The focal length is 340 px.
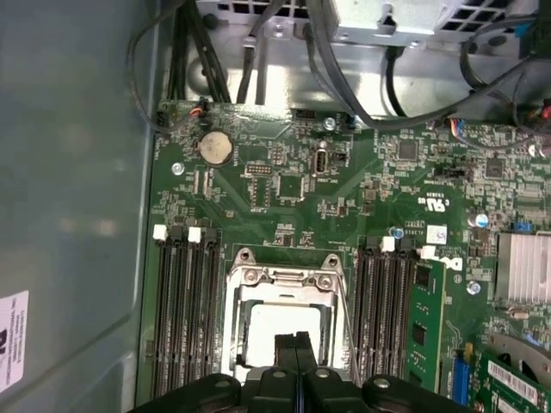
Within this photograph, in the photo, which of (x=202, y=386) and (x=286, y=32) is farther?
(x=286, y=32)

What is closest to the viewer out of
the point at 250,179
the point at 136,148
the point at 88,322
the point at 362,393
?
the point at 362,393

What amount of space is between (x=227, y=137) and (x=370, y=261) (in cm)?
11.8

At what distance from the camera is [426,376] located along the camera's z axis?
19.1 cm

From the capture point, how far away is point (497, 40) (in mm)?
232

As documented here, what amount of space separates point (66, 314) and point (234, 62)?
0.184 m

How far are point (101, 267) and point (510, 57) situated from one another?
292 millimetres

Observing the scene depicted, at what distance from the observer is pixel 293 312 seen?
0.684ft

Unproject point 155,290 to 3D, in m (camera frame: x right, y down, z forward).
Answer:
(-0.074, 0.051, 0.214)

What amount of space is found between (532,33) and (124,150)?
21.8cm

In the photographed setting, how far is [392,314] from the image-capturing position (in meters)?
0.214

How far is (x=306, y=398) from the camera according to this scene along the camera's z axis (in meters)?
0.107

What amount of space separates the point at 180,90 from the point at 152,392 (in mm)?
197

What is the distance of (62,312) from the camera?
134 millimetres

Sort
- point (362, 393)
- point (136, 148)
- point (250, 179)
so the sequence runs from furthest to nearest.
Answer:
point (250, 179), point (136, 148), point (362, 393)

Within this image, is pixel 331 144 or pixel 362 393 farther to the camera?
pixel 331 144

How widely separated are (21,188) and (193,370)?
6.02 inches

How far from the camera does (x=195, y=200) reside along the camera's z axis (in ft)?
0.712

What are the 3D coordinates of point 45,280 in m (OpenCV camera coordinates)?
(-0.083, 0.025, 0.122)

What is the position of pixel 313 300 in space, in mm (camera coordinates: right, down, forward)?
(24, 55, 209)

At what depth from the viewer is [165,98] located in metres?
0.228

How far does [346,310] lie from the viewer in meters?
0.214

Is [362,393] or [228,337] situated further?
[228,337]
